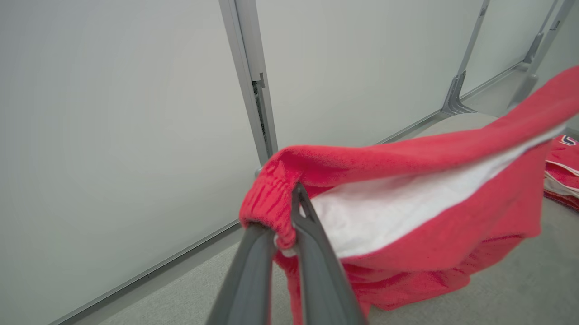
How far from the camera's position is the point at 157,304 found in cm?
30.4

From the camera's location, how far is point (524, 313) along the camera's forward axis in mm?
231

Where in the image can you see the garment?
(434,216)

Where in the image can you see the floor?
[552,241]
